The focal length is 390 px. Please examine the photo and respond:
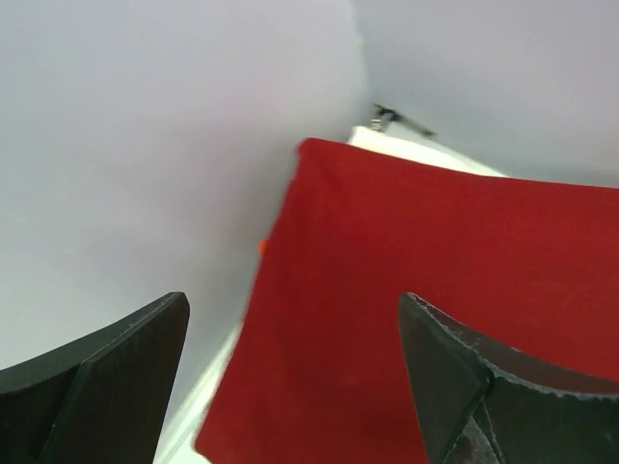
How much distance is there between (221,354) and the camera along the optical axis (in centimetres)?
31.5

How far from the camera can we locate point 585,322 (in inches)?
7.42

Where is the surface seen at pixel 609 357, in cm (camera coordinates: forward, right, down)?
(18.1, 14.2, 6.0)

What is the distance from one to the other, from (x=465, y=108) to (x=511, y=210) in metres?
0.083

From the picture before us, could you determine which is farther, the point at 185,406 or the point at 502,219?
the point at 185,406

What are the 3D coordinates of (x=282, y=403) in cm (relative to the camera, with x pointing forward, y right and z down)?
(22.2, -1.6, 9.9)

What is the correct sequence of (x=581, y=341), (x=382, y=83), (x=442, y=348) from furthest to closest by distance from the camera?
(x=382, y=83)
(x=581, y=341)
(x=442, y=348)

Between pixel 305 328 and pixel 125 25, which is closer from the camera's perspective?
pixel 125 25

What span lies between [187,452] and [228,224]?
0.599 feet

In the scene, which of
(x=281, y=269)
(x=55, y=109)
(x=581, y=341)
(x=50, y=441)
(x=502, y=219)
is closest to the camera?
(x=50, y=441)

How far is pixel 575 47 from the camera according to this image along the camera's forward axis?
17.5 centimetres

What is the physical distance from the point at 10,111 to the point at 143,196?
0.067m

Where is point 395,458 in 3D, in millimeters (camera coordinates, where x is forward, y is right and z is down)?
(198, 44, 117)

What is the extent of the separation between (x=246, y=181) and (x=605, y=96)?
19.6cm

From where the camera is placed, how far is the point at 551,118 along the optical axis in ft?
0.728

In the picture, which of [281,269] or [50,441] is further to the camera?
[281,269]

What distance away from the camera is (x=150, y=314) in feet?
0.381

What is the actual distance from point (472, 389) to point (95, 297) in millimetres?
184

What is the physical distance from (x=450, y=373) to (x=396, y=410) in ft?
0.409

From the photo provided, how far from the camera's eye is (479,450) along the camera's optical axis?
0.255 ft

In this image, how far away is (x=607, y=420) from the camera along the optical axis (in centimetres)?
4.6

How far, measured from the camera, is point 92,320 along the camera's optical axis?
0.203 m

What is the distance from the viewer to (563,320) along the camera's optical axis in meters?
0.191
